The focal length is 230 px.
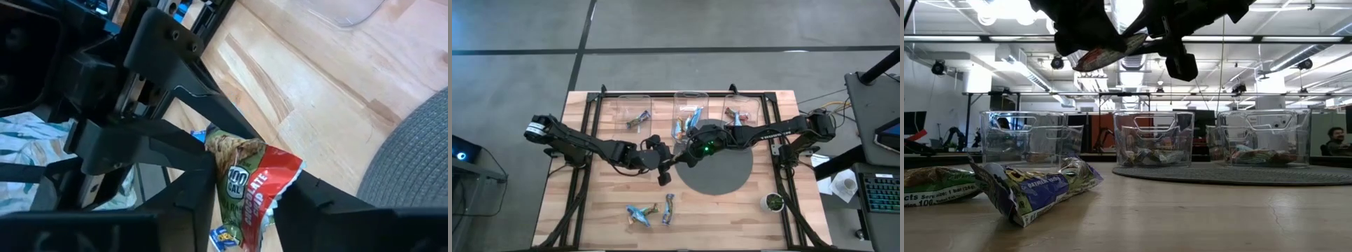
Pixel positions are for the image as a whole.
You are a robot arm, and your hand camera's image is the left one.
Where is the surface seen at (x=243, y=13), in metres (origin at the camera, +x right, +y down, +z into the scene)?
(0.041, -0.214, 0.436)

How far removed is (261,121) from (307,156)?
0.306ft

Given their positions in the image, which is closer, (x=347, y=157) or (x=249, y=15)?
(x=347, y=157)

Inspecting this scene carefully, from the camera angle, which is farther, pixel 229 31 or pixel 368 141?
pixel 229 31

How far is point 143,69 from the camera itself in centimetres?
10.6

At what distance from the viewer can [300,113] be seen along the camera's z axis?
0.303 meters

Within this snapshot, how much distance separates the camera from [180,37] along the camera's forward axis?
0.117 metres

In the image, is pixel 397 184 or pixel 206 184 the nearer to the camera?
pixel 206 184

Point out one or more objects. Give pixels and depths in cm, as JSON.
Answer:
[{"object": "granola bar", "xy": [245, 189], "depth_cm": 7.5}]

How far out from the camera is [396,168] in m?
0.214

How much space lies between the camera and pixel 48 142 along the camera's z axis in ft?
7.936

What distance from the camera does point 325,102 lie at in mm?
280

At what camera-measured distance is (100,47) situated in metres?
0.112

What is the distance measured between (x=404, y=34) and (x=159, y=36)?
256 mm

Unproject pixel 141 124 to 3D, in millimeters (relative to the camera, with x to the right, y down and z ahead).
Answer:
(-46, 0, 129)

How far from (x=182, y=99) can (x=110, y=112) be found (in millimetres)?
45

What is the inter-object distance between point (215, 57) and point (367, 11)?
0.286 metres

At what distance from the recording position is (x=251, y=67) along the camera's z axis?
393 millimetres
